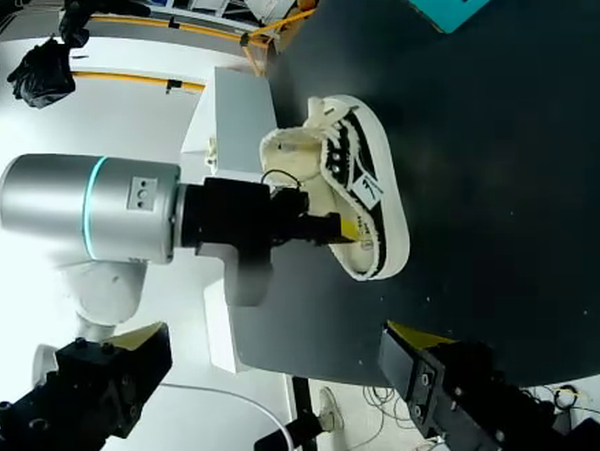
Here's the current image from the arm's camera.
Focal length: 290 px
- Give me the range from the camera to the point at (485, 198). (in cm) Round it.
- From where the picture was taken, the point at (485, 198) is about 24 centimeters away.
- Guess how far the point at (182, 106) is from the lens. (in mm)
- In this image, the depth of the point at (182, 106) is roughly 1837 millimeters.
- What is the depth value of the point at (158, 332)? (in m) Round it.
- From the viewpoint of this photo, the point at (158, 332) is 0.09 meters away.
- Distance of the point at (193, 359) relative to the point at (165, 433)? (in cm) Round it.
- The distance from the point at (165, 433) to the point at (193, 359) is 53 centimeters.
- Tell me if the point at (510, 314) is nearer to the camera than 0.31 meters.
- Yes
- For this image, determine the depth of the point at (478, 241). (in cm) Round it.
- The distance from the camera to the point at (478, 241) is 24 centimeters.
